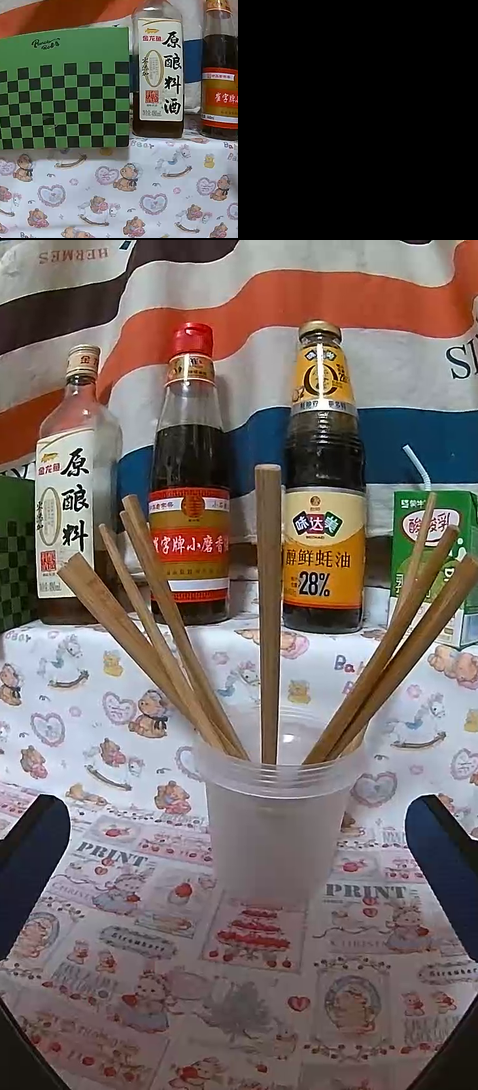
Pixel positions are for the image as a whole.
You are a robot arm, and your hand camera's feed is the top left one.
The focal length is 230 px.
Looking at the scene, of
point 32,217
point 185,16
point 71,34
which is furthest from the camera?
point 185,16

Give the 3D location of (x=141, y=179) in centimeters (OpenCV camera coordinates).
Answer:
(2.9, 7.4, 27.3)

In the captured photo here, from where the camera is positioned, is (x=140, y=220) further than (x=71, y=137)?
Yes

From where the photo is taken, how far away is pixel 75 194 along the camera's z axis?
0.884 feet

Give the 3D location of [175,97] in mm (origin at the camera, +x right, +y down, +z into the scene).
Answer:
(74, -29, 295)

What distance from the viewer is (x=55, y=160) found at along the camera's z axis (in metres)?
0.26

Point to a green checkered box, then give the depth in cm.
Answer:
(54,91), 23.6 cm

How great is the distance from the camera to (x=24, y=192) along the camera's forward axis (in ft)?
0.88

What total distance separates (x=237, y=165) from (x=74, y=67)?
0.782 ft

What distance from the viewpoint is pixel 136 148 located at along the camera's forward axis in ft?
0.88

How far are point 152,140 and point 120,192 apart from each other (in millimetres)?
76

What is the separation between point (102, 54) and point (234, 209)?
10.69 inches

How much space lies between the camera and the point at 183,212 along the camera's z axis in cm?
28.0

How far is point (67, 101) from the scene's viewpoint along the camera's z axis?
0.781ft

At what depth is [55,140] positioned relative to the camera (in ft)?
0.80

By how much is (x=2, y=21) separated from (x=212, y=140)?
13.63 inches

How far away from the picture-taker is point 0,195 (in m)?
0.27

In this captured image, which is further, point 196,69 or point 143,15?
point 196,69
